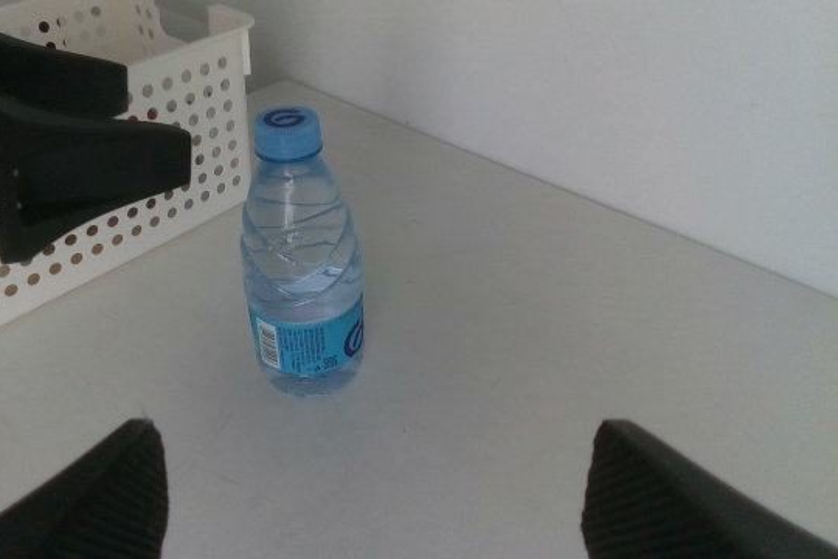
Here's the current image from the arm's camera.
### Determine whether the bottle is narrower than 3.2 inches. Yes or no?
Yes

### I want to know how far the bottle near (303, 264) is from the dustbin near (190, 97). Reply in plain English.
It's about 8.2 inches.

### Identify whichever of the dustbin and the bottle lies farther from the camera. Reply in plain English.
Probably the dustbin.

